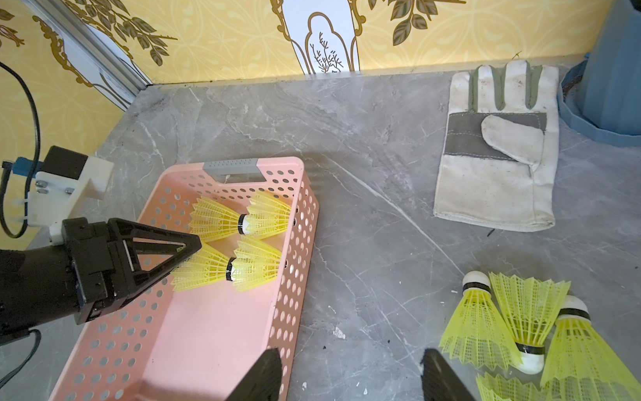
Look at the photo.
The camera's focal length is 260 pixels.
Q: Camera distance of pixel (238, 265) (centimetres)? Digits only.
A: 30.3
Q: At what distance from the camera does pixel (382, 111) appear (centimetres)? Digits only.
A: 43.7
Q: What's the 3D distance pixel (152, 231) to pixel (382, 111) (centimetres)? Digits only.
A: 35.4
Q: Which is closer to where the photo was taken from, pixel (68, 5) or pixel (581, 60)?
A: pixel (581, 60)
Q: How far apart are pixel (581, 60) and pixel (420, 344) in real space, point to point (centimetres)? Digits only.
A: 45.5
